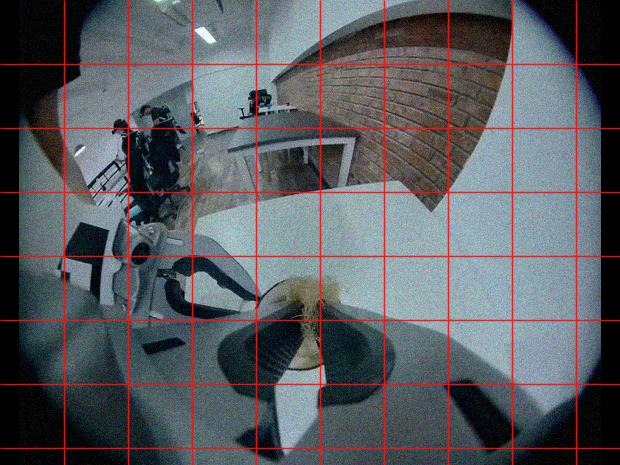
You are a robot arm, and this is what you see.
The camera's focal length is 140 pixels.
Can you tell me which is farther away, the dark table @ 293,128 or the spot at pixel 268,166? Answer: The spot at pixel 268,166.
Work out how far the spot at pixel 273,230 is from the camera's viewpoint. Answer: Around 264 millimeters.
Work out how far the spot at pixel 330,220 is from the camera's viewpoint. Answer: Around 284 millimeters.
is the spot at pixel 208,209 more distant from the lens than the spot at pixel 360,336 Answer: Yes.
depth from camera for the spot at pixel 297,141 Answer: Around 662 millimeters.
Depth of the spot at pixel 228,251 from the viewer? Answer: Around 233 millimeters.
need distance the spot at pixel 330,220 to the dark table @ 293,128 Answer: Around 810 millimeters.
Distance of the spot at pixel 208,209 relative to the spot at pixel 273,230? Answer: Around 1423 millimeters.
